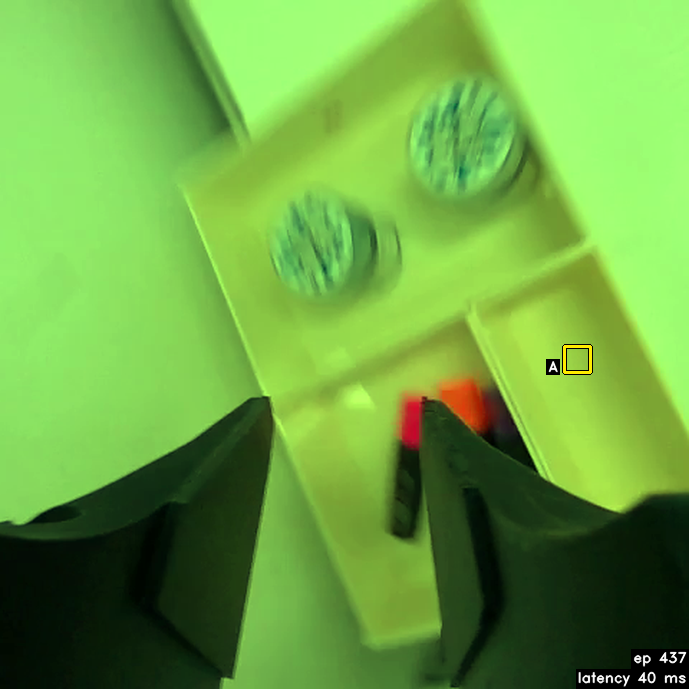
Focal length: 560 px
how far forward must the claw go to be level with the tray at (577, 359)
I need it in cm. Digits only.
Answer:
14.0
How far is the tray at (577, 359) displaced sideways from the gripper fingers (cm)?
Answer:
right by 14.2
